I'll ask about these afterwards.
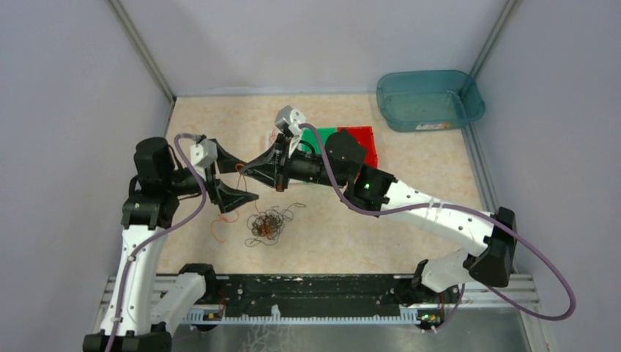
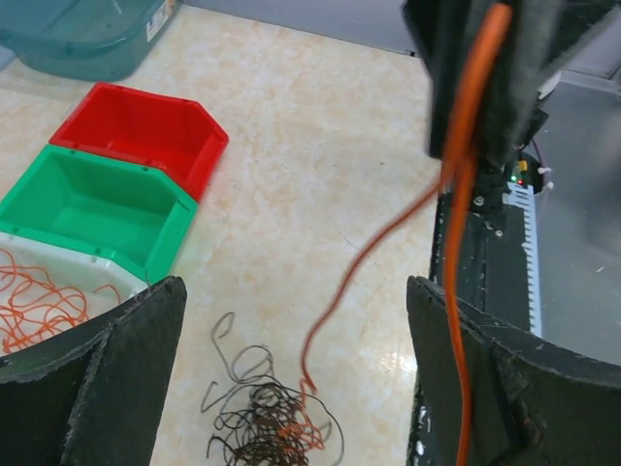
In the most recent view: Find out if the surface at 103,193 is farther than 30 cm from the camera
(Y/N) Y.
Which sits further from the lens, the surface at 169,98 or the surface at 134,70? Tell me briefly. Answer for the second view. The surface at 134,70.
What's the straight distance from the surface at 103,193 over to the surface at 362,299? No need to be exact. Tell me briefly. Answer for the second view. About 34 cm apart.
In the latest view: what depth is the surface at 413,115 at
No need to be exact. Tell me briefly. Roughly 68 cm from the viewpoint.
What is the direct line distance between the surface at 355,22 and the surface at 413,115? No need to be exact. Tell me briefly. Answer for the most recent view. Straight line: 27 cm.
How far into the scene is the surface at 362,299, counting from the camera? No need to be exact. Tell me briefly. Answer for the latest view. Close to 50 cm.
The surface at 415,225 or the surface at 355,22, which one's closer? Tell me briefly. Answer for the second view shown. Closer: the surface at 415,225
